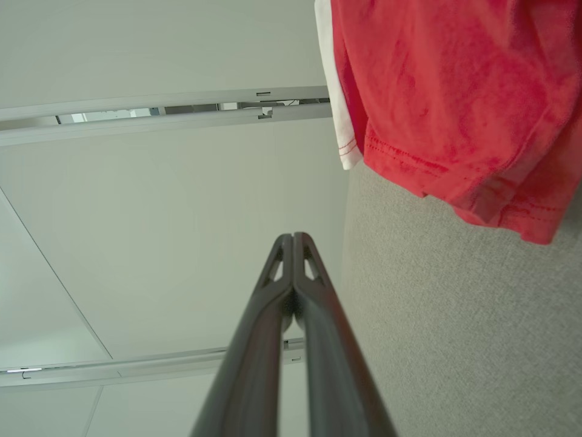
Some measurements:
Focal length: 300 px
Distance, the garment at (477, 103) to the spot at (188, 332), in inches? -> Roughly 50.9 inches.
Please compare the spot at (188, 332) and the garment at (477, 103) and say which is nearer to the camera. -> It looks like the garment at (477, 103) is nearer.
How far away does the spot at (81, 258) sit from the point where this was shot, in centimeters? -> Roughly 93.2 centimeters from the viewpoint.
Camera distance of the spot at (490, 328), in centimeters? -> That's 18.9 centimeters.
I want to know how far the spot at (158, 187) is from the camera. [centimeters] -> That's 83.9 centimeters.
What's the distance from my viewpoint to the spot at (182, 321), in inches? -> Its depth is about 45.5 inches.
